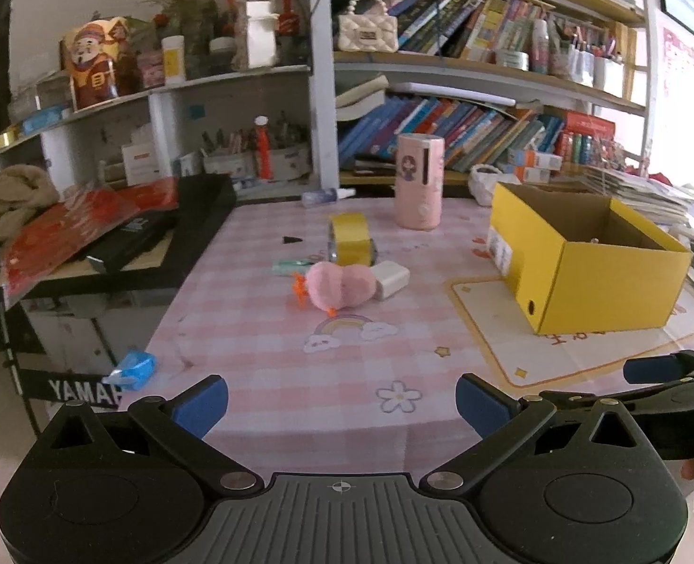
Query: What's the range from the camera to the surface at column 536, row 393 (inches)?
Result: 11.3 in
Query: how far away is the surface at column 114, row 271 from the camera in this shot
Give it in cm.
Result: 48.2 cm
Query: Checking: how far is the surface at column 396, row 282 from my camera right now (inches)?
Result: 16.9 in
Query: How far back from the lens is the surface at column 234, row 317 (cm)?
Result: 40.1 cm
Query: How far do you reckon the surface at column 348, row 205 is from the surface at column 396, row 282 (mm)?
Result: 342 mm
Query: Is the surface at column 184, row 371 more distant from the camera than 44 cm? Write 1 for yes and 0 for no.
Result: 0
